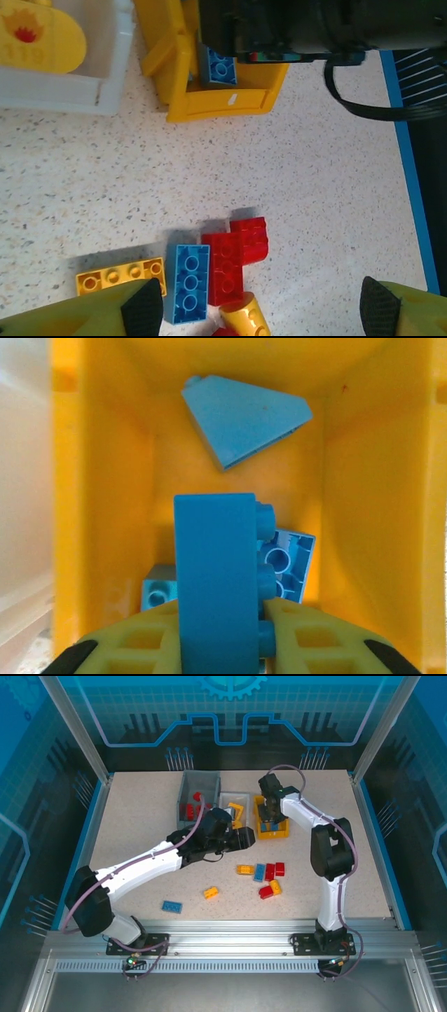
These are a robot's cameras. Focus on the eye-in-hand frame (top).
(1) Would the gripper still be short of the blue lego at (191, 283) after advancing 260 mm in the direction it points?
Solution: No
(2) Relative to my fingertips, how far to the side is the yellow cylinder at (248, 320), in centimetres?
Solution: Left: 1.2 cm
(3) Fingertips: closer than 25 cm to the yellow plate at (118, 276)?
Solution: Yes
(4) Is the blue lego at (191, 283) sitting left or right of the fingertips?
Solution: Left
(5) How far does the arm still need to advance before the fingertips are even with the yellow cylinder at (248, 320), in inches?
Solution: 5.2 in
